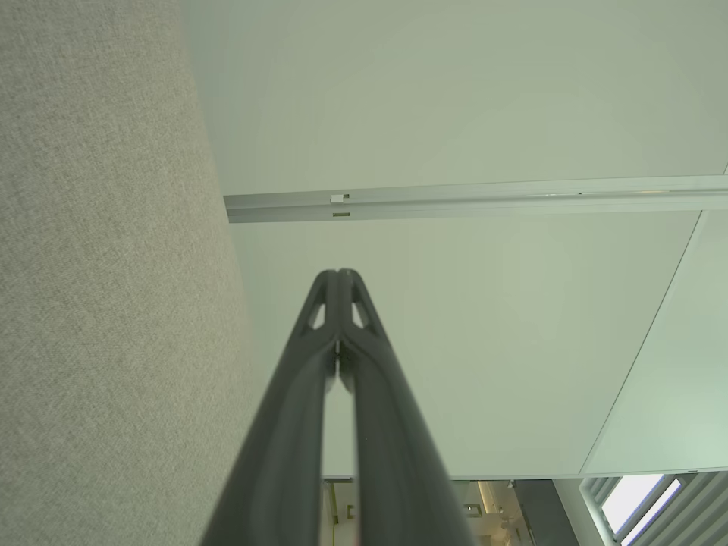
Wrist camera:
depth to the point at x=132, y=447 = 8.2 in
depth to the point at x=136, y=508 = 8.3 in
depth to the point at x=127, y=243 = 8.3 in
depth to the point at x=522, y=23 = 20.9 in
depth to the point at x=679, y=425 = 42.0 in
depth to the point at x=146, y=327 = 9.0 in
